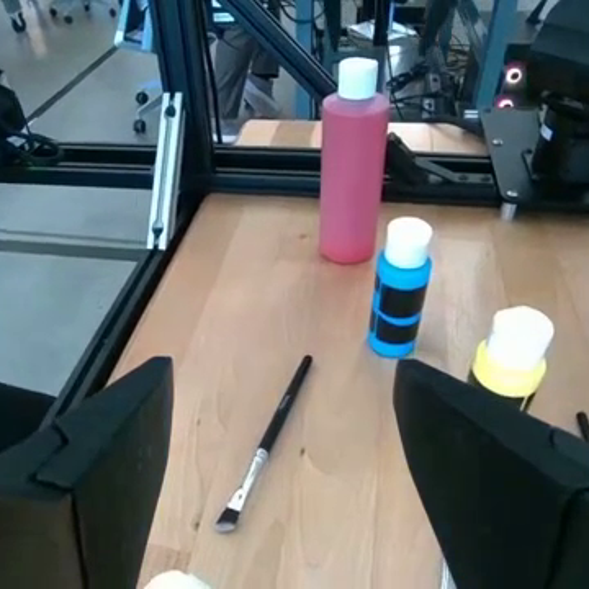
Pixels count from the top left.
Operator: If the camera pans right, does the small yellow bottle at pixel 509,367 leave the frame later or earlier than whatever is at the centre right now?
Robot: Later.
Operator: Picture a shutter sliding up over the image from the bottom. Which gets covered first: the small blue bottle at pixel 403,260 or the small yellow bottle at pixel 509,367?
Robot: The small yellow bottle.
Operator: Turning the picture a quarter turn counterclockwise, is the pink bottle at pixel 357,107 then below or above the small yellow bottle at pixel 509,367?
Robot: Below.
Operator: Is a small rightward camera yaw a good way to centre the small blue bottle at pixel 403,260?
Robot: Yes.
